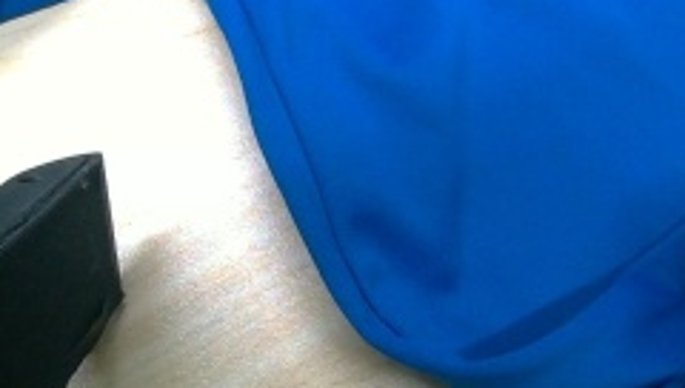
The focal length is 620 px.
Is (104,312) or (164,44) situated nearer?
(104,312)

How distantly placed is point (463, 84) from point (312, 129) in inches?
1.03

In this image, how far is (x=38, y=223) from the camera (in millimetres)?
70

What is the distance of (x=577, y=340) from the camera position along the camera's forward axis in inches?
3.40

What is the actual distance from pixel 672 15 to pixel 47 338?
11.2cm

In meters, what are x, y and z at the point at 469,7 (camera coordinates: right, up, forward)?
(0.022, 0.033, 0.107)

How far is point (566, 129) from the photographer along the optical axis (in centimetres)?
10.0

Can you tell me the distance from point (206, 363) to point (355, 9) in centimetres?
6.3

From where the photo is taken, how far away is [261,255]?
10.1 cm

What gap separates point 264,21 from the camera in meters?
0.106

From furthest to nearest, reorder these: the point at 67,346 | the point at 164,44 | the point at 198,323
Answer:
the point at 164,44 > the point at 198,323 > the point at 67,346

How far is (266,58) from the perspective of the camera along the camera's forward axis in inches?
4.08

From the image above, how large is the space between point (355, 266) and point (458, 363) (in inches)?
0.77

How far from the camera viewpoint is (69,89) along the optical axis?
0.113 m

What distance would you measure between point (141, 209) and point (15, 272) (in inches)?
1.53

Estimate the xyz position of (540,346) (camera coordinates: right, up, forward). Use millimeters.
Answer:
(27, -21, 86)

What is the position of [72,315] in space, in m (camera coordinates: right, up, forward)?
(-0.033, -0.015, 0.076)

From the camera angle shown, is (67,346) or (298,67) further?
(298,67)

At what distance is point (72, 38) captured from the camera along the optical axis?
11.8 centimetres

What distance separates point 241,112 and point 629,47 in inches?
2.70

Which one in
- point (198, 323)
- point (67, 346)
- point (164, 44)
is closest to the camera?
point (67, 346)

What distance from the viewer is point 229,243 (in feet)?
0.334

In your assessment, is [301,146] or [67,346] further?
[301,146]
